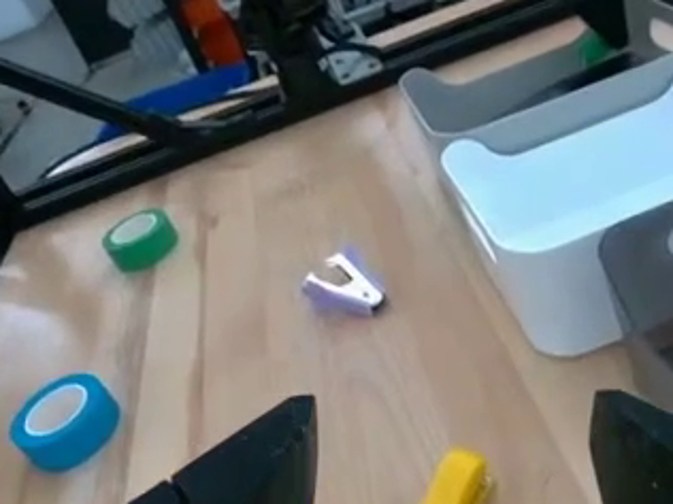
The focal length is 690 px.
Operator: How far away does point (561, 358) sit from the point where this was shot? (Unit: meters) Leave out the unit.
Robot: 0.361
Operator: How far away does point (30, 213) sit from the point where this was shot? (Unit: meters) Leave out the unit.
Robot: 0.774
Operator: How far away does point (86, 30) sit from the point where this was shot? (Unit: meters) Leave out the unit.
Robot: 4.614
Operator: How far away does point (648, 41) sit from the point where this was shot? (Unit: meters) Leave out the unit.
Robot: 0.502
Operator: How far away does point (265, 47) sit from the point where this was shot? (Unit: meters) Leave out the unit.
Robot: 0.726
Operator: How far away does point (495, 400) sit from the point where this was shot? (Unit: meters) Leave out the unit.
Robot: 0.354
